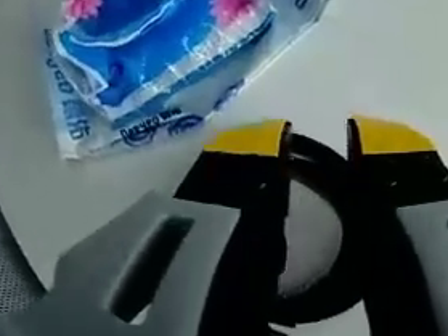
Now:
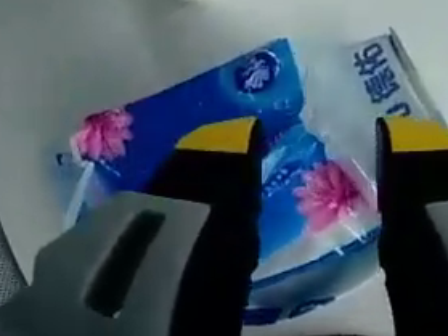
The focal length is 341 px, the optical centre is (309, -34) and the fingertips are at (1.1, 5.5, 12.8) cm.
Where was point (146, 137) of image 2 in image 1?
[114, 3]
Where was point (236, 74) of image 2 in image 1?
out of view
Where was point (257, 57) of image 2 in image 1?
out of view
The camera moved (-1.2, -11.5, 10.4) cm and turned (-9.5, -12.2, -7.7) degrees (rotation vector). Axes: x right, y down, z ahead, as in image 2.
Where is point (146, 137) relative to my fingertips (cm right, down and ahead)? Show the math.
In image 1: (114, 3)
Lens distortion: too large to triangulate
Depth by eye ≈ 13.7 cm
Right of the camera ≈ -7.9 cm
Down from the camera ≈ 8.3 cm
From the fingertips = (right, down, depth) - fingertips = (-7.9, 8.3, 13.7) - (1.1, 5.5, 12.8) = (-9.0, 2.8, 0.9) cm
Is that point where the fingertips would close? no
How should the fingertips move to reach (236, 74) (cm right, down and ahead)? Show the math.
In image 1: out of view, so can't triangulate
Depth by eye ≈ 14.7 cm
Right of the camera ≈ -3.3 cm
Down from the camera ≈ 4.9 cm
From the fingertips = (right, down, depth) - fingertips = (-3.3, 4.9, 14.7) - (1.1, 5.5, 12.8) = (-4.4, -0.6, 1.9) cm
Is that point where the fingertips would close? no
